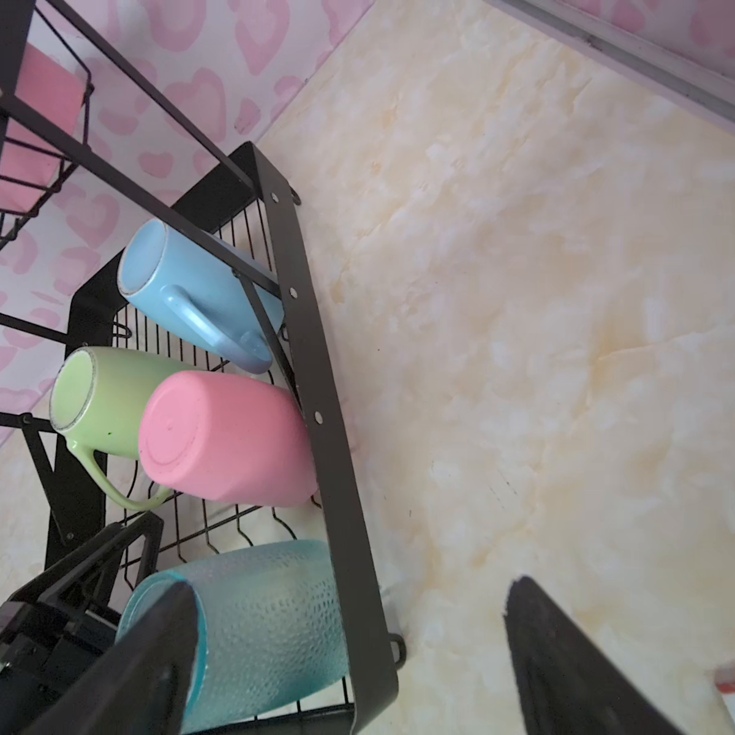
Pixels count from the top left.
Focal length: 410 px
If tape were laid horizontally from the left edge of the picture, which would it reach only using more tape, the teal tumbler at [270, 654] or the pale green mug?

the teal tumbler

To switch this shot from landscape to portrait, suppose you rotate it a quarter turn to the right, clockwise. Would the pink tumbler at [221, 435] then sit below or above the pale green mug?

below

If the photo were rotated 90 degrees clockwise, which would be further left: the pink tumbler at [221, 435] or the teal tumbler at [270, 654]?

the teal tumbler

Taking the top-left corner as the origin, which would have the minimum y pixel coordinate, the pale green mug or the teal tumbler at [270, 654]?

the pale green mug

